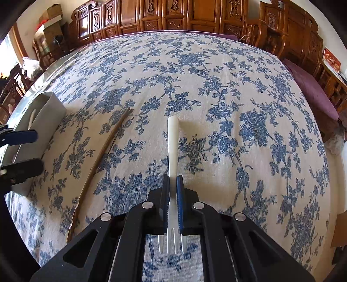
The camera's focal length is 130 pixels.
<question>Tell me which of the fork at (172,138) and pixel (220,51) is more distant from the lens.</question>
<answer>pixel (220,51)</answer>
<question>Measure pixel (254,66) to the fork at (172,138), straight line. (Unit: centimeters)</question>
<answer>~31.0 cm</answer>
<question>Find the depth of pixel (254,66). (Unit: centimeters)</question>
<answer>~25.4 cm</answer>
